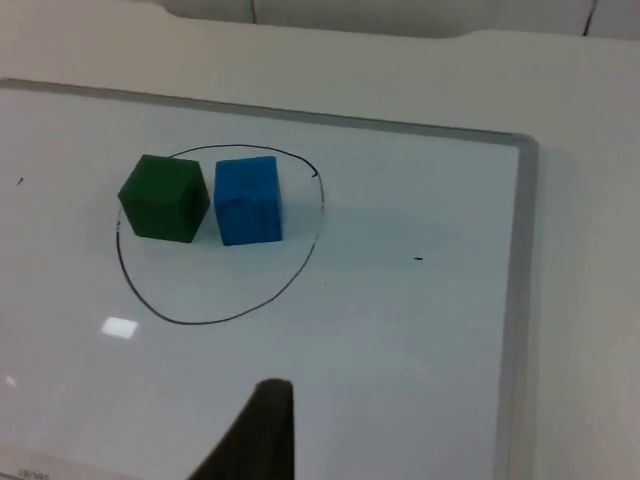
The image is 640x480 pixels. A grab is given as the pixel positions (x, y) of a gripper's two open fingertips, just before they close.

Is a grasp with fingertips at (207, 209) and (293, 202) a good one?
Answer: Yes

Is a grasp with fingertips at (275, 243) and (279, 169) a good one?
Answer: Yes

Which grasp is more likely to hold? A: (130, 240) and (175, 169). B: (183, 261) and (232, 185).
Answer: A

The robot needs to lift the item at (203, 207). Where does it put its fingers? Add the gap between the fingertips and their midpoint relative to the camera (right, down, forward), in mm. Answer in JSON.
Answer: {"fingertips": [[107, 219], [207, 228]], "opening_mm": 85, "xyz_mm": [-132, -27, 498]}

